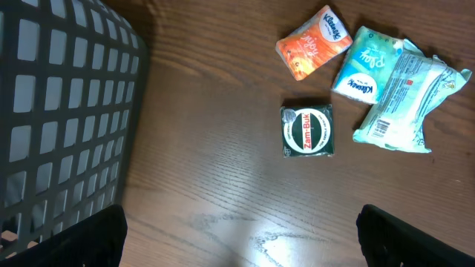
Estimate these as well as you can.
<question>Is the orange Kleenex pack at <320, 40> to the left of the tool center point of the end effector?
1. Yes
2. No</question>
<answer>2</answer>
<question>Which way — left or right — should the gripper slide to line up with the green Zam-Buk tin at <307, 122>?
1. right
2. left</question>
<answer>1</answer>
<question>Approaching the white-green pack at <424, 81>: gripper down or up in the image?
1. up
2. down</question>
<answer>1</answer>
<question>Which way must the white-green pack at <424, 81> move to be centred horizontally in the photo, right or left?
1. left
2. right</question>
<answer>1</answer>
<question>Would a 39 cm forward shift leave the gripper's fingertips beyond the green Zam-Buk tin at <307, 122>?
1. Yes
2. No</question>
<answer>1</answer>
